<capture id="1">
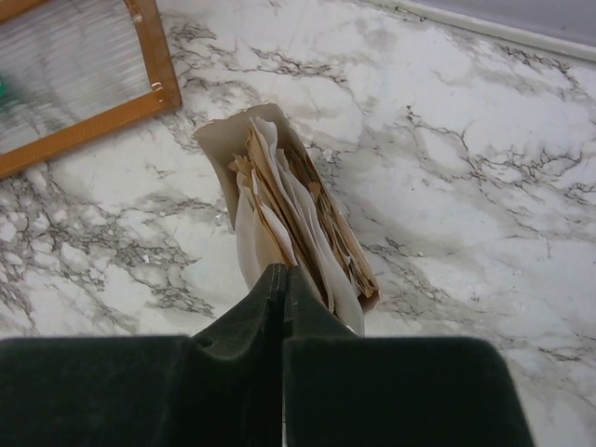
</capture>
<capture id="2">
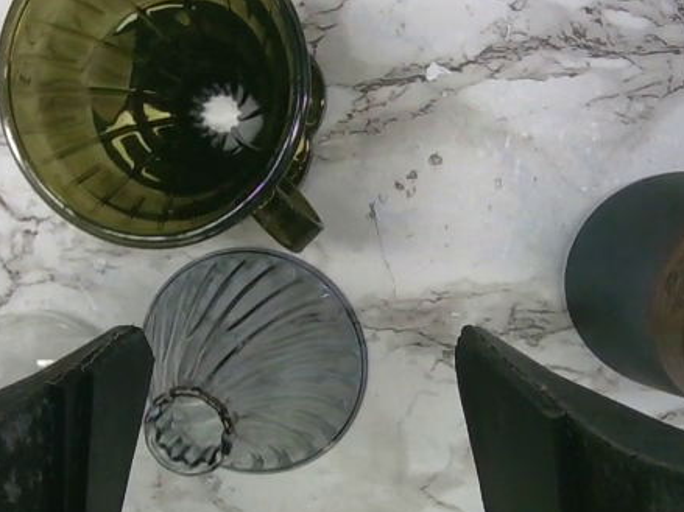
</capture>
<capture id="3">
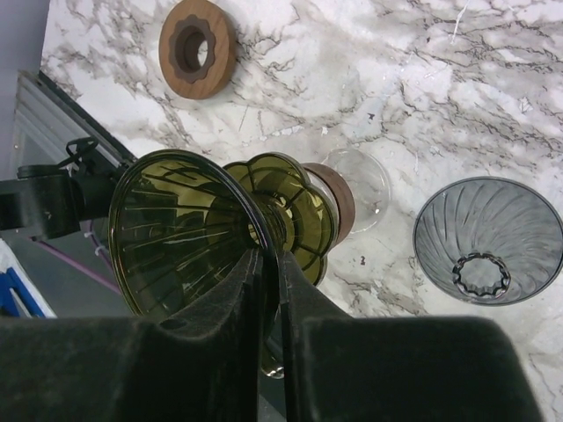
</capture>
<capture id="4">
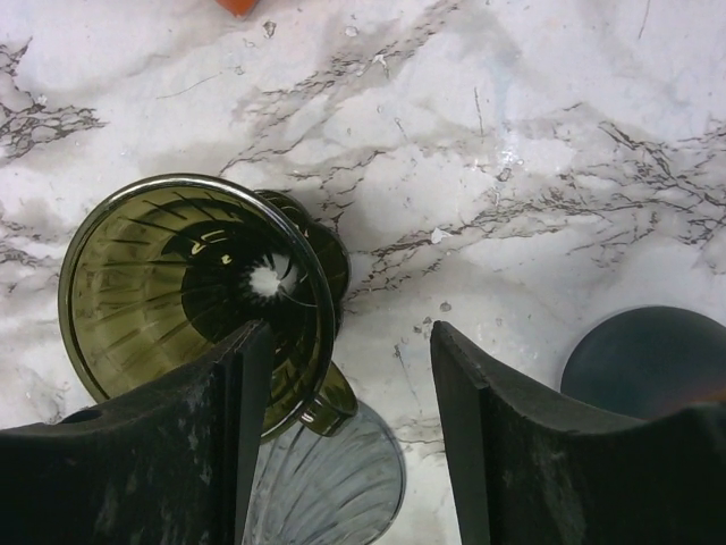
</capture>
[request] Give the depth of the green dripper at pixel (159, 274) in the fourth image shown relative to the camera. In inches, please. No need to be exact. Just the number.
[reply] 8
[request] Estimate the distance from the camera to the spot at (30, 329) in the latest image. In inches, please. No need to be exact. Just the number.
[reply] 10
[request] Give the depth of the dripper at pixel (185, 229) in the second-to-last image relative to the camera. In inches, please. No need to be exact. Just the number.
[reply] 8
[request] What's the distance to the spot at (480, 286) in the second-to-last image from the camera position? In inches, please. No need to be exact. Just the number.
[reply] 9
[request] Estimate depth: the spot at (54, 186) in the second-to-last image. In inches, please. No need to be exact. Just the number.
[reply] 16
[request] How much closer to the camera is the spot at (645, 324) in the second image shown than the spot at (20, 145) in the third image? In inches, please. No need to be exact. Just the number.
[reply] 17
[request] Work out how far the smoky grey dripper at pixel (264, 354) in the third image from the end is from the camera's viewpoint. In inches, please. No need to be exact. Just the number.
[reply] 11
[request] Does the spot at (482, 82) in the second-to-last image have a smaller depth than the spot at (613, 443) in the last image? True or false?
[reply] false
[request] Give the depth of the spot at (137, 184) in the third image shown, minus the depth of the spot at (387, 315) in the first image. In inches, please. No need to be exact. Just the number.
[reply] -6
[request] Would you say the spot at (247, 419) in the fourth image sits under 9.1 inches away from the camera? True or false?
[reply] true
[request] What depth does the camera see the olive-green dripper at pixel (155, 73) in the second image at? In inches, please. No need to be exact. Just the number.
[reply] 10
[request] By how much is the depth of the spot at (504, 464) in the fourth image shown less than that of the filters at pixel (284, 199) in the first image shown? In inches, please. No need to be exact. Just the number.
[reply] 4
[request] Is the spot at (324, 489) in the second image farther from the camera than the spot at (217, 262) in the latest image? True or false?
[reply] true
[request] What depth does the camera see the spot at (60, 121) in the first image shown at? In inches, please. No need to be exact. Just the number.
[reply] 15
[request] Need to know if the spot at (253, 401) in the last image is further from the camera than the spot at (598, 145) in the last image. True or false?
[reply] false
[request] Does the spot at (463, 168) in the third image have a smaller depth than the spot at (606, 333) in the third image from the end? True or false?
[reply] false
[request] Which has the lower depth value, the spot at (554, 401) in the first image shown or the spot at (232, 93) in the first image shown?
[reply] spot at (554, 401) in the first image shown
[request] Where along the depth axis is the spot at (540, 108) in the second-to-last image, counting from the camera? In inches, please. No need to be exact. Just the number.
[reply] 10
